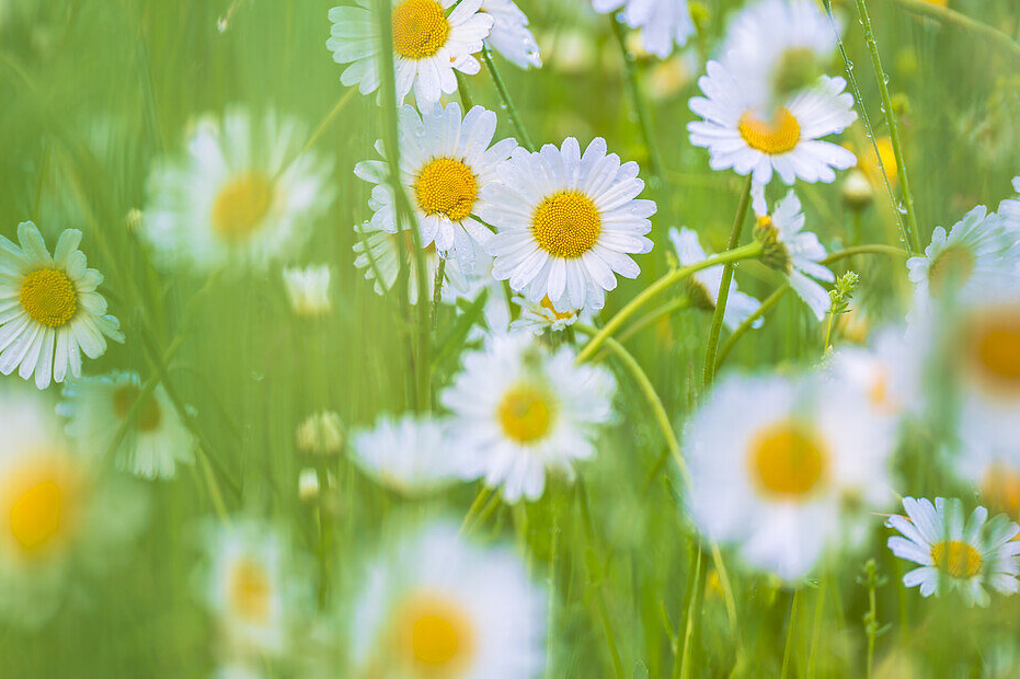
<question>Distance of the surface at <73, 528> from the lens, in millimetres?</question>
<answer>Roughly 247 mm</answer>
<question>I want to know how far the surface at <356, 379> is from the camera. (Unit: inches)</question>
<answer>Roughly 12.0 in</answer>
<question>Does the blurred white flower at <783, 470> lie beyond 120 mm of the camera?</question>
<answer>Yes</answer>
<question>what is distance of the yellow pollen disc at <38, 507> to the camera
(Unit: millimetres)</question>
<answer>Roughly 251 mm</answer>
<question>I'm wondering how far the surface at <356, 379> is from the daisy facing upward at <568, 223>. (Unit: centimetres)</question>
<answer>Roughly 6.4 cm</answer>
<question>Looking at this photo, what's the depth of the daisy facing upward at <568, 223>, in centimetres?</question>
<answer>Roughly 33.4 cm</answer>
